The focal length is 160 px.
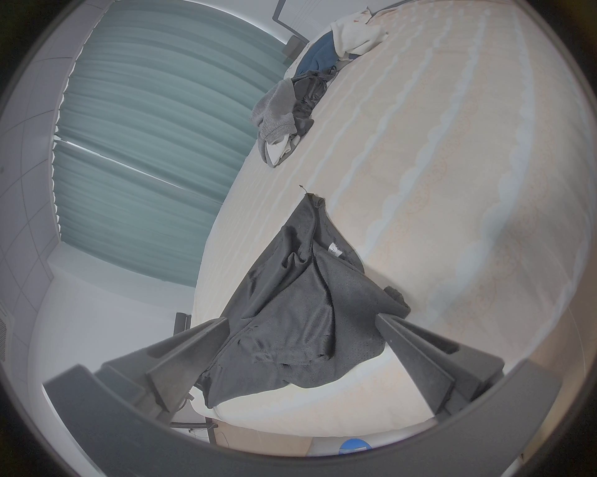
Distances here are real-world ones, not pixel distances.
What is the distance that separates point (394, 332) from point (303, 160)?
1.010ft

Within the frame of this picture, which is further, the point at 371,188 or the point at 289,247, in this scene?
the point at 289,247

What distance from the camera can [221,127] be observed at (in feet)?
3.97

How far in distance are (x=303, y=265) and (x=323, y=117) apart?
12.75 inches

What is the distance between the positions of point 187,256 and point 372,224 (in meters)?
2.40

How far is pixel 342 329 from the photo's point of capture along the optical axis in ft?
0.38

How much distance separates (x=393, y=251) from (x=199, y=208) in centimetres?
193.3

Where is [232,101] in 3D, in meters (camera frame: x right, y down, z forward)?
(-0.576, -1.215, 1.093)

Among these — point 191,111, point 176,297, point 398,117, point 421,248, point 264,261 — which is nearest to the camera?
point 421,248

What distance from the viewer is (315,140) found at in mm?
288

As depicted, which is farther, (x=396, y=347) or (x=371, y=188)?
(x=371, y=188)

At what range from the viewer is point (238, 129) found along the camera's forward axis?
127.1 centimetres

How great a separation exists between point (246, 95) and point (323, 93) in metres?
1.26

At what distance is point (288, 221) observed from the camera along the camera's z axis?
24.3 centimetres

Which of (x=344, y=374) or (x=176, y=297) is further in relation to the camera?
(x=176, y=297)

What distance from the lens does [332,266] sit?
145 millimetres

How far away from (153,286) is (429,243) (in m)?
2.98

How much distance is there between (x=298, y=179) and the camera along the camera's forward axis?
0.950 feet

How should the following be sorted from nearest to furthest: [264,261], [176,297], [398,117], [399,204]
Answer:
[399,204] < [398,117] < [264,261] < [176,297]

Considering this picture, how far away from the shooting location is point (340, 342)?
112mm

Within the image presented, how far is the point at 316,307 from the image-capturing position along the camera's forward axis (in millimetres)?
147

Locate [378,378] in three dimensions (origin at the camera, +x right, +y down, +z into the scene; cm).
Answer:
(5.8, 10.1, 8.6)

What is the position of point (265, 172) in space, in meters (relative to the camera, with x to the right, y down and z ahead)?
(-0.106, -0.216, 0.499)
